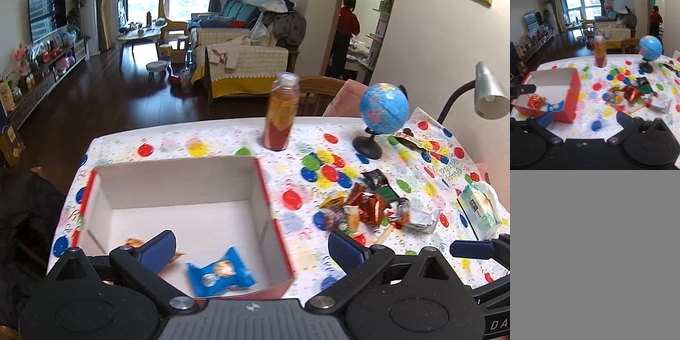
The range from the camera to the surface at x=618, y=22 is 1.8 m.
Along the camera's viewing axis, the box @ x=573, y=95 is 0.4 m out.
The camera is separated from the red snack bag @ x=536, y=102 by 0.4 m.
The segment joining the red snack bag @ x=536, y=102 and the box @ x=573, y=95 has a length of 0.2 m.
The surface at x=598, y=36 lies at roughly 0.5 m from the camera.
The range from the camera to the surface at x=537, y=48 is 2.6 m.
